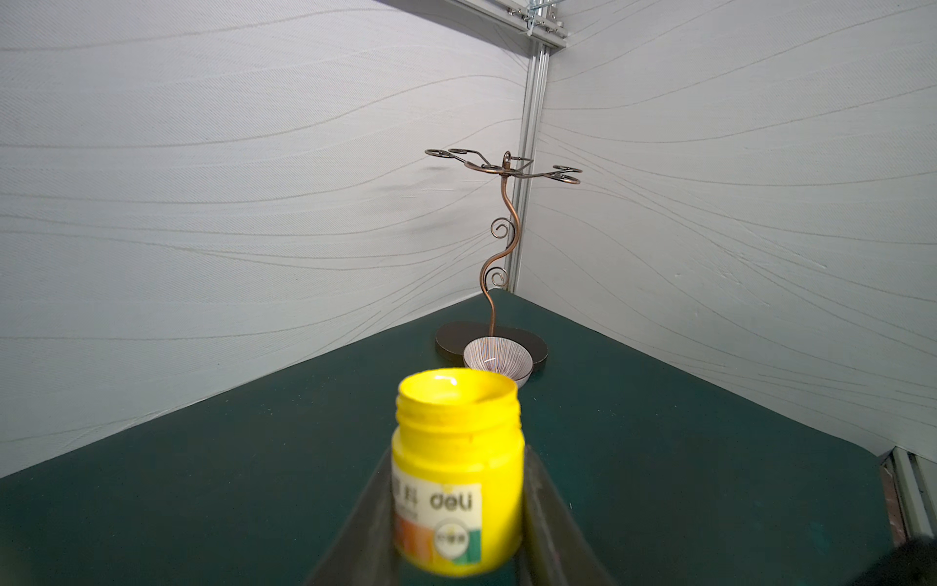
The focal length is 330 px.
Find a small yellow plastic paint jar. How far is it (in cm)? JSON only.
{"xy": [457, 485], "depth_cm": 6.8}
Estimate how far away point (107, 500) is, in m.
0.345
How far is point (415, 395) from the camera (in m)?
0.080
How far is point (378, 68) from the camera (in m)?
0.527
